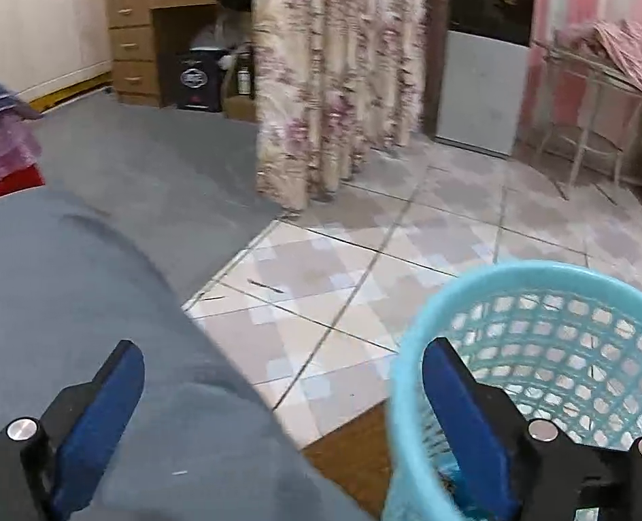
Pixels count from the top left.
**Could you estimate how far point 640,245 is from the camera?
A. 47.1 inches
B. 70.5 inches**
A.

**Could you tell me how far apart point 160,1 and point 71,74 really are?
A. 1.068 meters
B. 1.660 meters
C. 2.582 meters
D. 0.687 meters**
A.

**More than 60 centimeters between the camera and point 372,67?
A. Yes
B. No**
A.

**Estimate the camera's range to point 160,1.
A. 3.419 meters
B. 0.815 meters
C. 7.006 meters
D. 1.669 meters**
D.

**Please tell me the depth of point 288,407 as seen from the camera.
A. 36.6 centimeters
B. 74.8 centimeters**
B.

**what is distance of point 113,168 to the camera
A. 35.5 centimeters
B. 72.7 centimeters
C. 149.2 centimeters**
C.

